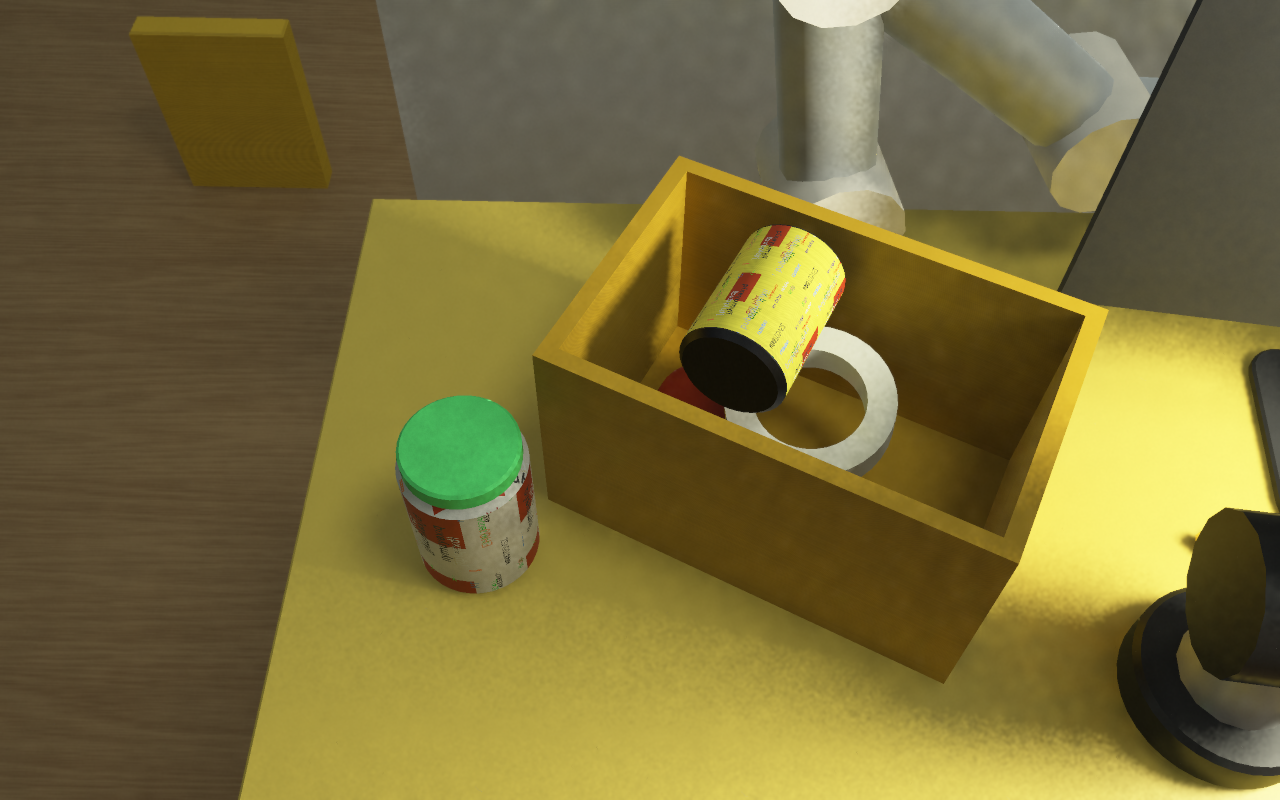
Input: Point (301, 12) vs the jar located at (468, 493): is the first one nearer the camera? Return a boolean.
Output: False
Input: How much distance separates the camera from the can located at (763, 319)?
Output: About 67.2 centimeters.
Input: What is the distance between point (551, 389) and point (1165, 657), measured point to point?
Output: About 42.4 centimeters.
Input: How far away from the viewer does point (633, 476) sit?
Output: About 71.4 centimeters.
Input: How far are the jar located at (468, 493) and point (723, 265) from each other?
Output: About 27.4 centimeters.
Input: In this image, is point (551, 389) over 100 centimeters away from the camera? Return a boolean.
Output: False
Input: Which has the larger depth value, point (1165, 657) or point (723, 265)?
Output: Point (723, 265).
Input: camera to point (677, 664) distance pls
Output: About 72.7 centimeters.
